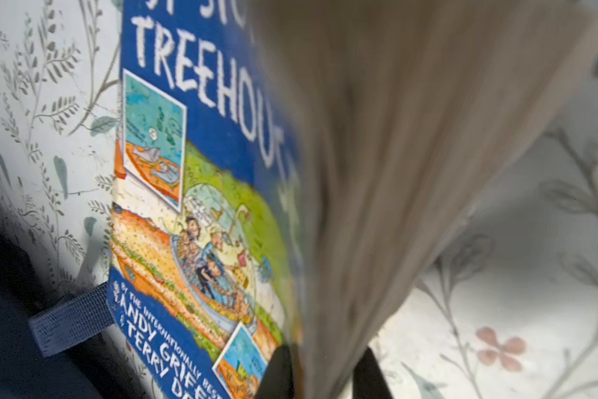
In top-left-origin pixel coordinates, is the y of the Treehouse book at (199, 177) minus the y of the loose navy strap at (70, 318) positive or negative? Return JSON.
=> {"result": "negative"}
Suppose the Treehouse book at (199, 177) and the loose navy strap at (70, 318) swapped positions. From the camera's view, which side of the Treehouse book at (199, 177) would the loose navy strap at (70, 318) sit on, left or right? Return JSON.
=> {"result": "right"}
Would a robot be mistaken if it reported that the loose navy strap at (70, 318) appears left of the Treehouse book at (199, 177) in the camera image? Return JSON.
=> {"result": "no"}
